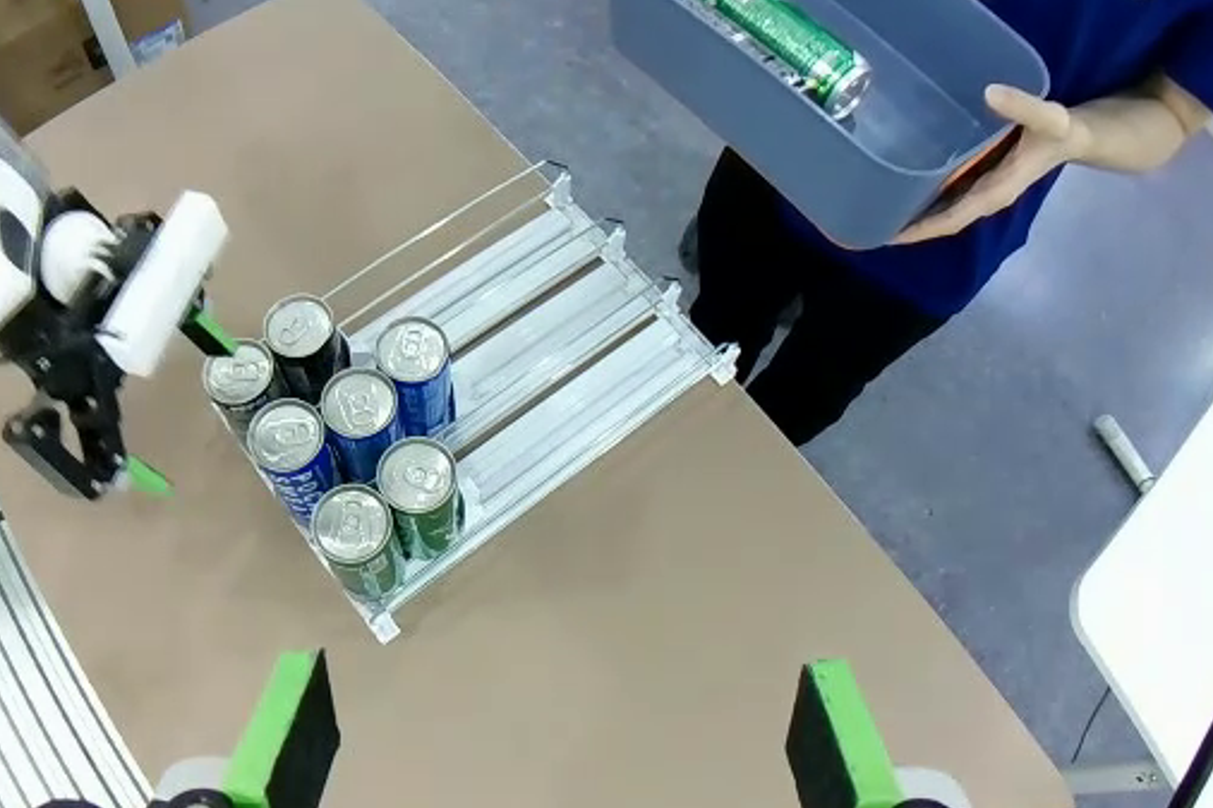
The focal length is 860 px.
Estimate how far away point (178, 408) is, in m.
0.70
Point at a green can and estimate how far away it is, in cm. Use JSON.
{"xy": [833, 73], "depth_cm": 50.2}
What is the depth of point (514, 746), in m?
0.62
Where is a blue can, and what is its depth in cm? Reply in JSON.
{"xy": [286, 439], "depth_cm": 54.8}
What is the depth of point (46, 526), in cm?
65.1
